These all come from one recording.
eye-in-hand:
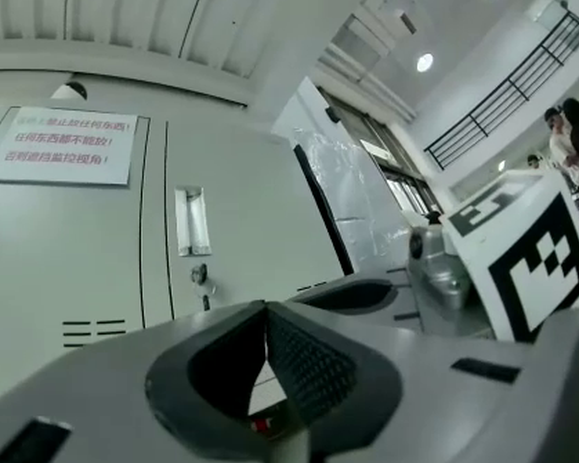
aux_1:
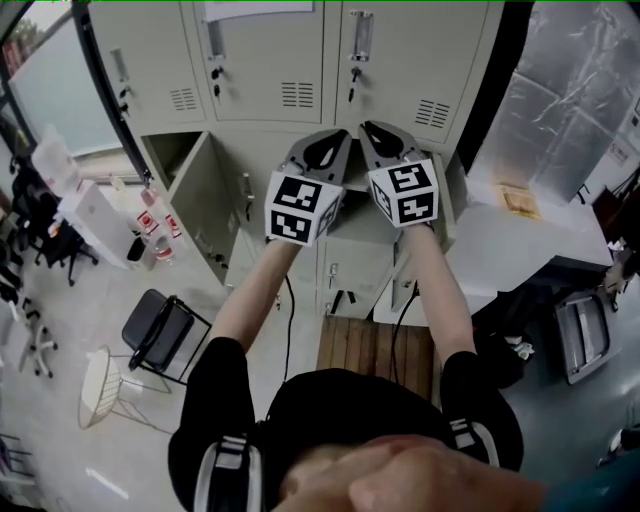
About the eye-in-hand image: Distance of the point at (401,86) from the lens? around 161.0 inches
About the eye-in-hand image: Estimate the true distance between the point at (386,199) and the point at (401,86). around 209.7 inches
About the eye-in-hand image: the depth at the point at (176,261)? around 9.1 inches
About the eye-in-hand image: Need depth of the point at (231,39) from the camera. around 36.2 inches
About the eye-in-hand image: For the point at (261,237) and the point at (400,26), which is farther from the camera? the point at (400,26)
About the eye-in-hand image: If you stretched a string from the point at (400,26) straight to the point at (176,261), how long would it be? around 210.7 inches
